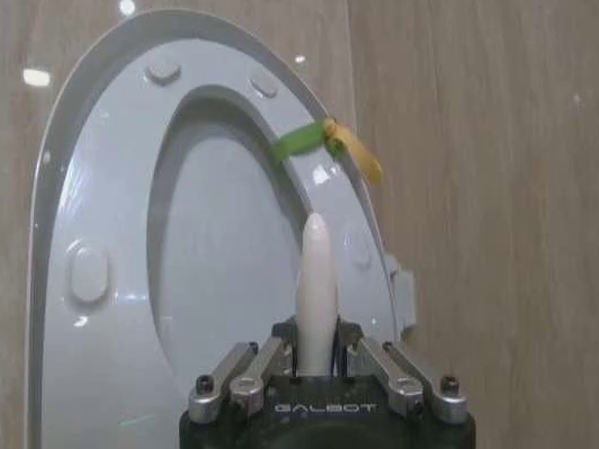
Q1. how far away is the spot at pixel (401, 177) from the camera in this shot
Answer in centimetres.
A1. 84.2 cm.

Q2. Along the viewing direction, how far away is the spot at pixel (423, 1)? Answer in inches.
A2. 30.5 in.

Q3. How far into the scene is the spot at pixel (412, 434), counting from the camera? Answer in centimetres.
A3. 11.9 cm.

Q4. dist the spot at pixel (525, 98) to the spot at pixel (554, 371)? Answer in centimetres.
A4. 33.8 cm.

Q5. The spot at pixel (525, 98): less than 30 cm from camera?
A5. No.

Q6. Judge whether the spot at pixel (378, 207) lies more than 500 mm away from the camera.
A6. Yes.

